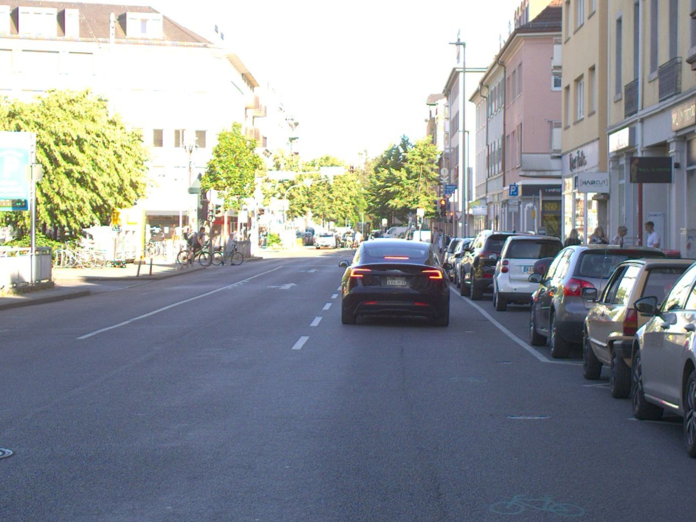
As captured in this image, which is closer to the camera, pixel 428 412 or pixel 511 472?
pixel 511 472

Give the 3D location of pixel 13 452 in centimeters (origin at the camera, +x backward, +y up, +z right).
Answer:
(-1146, -126, -222)

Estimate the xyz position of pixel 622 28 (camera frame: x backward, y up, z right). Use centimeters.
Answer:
(-5334, 712, 845)

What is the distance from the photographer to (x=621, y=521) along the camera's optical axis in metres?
9.19

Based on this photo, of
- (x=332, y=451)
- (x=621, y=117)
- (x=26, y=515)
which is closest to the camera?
(x=26, y=515)

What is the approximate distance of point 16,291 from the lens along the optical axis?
37.0 meters

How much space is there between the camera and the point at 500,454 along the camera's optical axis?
38.7 feet

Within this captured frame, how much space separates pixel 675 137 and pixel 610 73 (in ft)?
41.7

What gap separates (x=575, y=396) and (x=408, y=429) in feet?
11.7

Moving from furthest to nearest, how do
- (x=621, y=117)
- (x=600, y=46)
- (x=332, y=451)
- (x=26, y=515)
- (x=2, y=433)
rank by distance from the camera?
(x=600, y=46) > (x=621, y=117) > (x=2, y=433) > (x=332, y=451) > (x=26, y=515)

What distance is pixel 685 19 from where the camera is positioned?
132 ft

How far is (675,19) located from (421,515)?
111 ft

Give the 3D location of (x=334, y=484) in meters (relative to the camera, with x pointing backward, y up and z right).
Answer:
(-10.24, -1.32, -0.08)

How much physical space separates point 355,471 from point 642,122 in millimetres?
37815

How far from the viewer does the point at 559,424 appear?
1378cm

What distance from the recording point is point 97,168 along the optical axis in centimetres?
6840

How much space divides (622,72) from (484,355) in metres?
33.5

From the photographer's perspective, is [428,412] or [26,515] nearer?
[26,515]

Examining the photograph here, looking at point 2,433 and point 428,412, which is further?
point 428,412

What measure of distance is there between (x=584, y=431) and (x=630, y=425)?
621mm

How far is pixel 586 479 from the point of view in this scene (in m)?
10.6

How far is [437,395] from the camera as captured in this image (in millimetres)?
16027

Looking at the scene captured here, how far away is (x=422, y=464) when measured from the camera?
36.4ft
